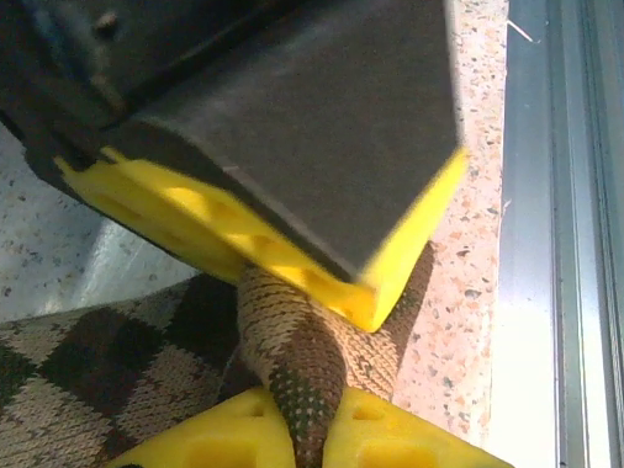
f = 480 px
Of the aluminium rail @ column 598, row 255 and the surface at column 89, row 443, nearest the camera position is the surface at column 89, row 443.
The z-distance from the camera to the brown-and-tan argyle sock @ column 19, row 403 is 11.0 centimetres.
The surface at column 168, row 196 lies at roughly 6.9 centimetres from the camera.
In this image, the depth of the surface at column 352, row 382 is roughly 8.8 centimetres.
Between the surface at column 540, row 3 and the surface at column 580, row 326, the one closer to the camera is the surface at column 580, row 326.
